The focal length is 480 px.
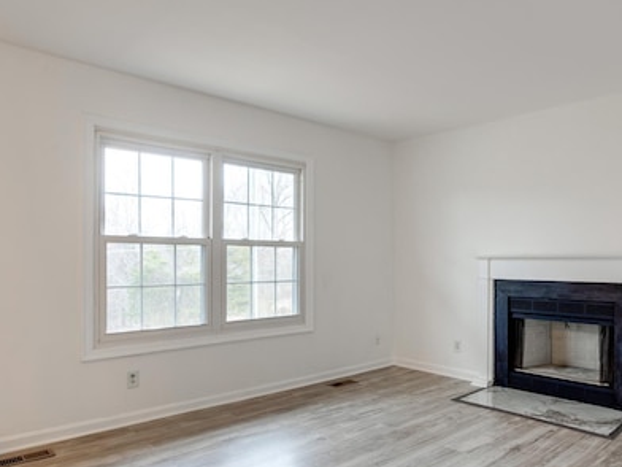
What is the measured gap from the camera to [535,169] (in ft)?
13.6

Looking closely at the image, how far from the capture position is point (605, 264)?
11.6 feet

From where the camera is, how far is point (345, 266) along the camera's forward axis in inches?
197

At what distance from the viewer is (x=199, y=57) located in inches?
133

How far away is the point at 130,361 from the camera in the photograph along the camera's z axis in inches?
147

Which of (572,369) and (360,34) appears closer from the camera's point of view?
(360,34)

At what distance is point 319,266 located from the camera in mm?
4812

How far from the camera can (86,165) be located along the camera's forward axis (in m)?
3.61

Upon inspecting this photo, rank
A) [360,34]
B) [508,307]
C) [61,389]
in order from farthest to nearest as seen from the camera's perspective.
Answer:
1. [508,307]
2. [61,389]
3. [360,34]

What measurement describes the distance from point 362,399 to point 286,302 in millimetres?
1171

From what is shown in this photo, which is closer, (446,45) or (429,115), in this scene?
(446,45)

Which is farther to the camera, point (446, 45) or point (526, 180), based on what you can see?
point (526, 180)

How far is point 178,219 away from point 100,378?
1.29 m

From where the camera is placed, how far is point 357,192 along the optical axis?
16.9ft

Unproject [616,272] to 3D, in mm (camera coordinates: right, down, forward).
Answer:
(2421, 308, 3462)

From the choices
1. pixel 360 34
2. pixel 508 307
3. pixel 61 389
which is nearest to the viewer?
pixel 360 34

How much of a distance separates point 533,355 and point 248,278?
275 cm

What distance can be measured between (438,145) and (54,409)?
13.3 ft

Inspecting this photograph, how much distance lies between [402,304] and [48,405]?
3378 millimetres

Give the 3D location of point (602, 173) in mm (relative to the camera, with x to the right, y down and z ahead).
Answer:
(2416, -496, 3660)

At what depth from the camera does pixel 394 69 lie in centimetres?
335

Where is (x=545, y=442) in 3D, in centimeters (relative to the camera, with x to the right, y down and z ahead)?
(155, 139, 294)

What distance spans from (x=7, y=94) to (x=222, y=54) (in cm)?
136
